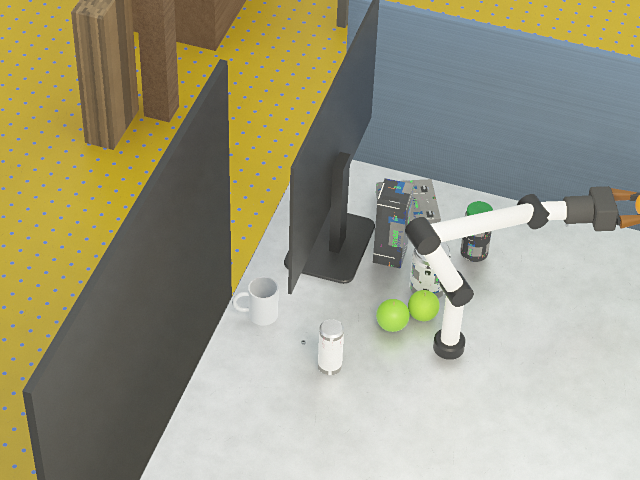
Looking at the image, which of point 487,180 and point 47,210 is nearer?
point 487,180

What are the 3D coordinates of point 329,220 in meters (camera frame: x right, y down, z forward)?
(0.023, -0.047, 3.824)

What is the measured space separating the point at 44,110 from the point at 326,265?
1.86m

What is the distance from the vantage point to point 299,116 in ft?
17.31

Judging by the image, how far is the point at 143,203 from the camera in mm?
3561

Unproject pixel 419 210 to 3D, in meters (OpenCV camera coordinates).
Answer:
(0.238, -0.071, 3.820)

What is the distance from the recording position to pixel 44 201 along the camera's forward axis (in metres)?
4.97

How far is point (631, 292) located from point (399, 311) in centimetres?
56.6

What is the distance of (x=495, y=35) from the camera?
402.9 centimetres

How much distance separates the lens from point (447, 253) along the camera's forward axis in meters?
3.60

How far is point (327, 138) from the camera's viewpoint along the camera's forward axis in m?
3.44

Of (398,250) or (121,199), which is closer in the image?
(398,250)

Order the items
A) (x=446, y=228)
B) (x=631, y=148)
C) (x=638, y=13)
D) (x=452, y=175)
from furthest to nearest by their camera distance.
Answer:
(x=638, y=13)
(x=452, y=175)
(x=631, y=148)
(x=446, y=228)

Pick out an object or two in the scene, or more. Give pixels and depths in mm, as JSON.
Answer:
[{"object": "mug", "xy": [260, 301], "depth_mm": 3544}, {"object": "can", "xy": [330, 347], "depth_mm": 3433}]

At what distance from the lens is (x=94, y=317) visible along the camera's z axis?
3434 millimetres

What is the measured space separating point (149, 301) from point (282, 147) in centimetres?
147.9

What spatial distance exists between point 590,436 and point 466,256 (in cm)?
55.9

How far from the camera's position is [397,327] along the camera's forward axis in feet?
11.69
